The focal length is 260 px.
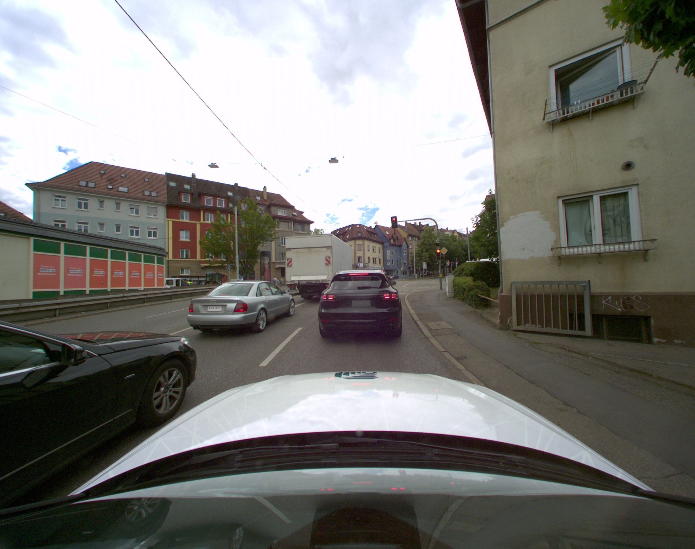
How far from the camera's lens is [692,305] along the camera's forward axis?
461cm

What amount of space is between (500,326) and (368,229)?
71374mm

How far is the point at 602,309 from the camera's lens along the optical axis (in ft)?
17.3

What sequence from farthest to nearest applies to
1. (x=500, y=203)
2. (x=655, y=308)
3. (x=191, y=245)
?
(x=191, y=245) → (x=500, y=203) → (x=655, y=308)

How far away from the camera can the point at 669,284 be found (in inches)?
190

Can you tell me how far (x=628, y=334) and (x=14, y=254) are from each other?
1978cm

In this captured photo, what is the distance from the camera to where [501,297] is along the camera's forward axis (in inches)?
246

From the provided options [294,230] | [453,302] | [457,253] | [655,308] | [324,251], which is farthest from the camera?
[457,253]

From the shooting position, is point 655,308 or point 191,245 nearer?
point 655,308

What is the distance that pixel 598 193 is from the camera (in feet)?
17.8

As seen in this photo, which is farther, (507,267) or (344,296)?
(507,267)

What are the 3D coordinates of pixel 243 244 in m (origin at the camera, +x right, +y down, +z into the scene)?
(-12.90, -3.30, 30.88)

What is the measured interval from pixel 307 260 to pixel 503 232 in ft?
30.7

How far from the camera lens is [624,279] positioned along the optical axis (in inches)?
203

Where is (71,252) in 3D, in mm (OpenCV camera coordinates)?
(-13495, -991, 12491)

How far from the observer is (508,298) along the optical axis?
618cm

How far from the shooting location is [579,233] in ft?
18.7

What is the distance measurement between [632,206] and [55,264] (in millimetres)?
20122

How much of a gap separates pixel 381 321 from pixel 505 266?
3.39m

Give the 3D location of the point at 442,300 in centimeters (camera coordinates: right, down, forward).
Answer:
(410, 123, 1187)

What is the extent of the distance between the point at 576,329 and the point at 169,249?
51.5 meters

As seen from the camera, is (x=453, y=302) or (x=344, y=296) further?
(x=453, y=302)

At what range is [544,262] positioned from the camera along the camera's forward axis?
587cm
